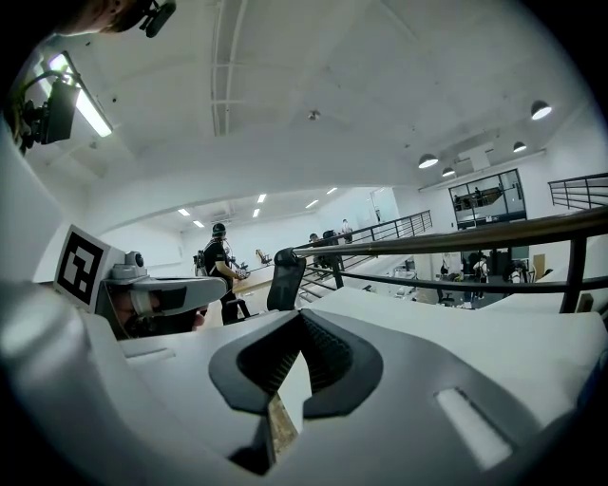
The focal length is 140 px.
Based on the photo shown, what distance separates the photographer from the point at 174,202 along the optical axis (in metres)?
1.83

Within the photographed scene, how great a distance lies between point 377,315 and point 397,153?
5.35m

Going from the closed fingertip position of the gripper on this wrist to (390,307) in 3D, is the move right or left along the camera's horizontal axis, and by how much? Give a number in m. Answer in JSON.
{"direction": "right", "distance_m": 0.383}

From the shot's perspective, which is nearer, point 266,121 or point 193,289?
point 193,289

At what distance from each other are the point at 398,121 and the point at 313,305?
442.8 cm

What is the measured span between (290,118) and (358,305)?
3.19 metres

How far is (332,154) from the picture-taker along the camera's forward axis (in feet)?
9.99

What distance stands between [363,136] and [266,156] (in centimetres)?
270.3

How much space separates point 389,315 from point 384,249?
1.181ft

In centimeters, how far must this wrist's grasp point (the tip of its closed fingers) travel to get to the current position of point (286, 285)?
121.4

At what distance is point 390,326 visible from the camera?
1.358ft

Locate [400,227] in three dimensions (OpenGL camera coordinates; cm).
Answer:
(347.9, 47.8, -455.0)

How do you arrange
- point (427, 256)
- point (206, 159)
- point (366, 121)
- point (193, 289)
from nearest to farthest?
point (193, 289) < point (206, 159) < point (366, 121) < point (427, 256)

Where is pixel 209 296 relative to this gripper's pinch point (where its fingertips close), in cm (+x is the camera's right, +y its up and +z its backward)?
(-9.0, -0.5, -2.1)

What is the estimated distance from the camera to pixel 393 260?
3776 mm

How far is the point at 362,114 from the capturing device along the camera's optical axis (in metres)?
2.45

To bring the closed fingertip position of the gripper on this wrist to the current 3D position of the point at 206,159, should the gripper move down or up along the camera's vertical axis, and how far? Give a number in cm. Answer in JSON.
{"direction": "up", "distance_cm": 148.3}

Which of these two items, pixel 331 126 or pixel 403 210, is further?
pixel 403 210

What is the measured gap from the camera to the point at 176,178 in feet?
6.00

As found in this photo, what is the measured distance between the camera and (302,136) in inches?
105.22

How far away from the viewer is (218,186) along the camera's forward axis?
2166 millimetres

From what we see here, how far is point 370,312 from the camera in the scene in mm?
542

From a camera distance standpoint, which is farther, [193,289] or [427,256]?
[427,256]

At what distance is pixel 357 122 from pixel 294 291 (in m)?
3.85

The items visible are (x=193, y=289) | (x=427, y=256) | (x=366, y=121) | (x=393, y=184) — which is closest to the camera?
(x=193, y=289)

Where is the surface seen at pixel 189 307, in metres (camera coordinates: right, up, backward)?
(-0.105, -0.062, -0.105)

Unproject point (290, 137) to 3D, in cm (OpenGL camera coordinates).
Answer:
(-27.2, 215.4, -259.0)
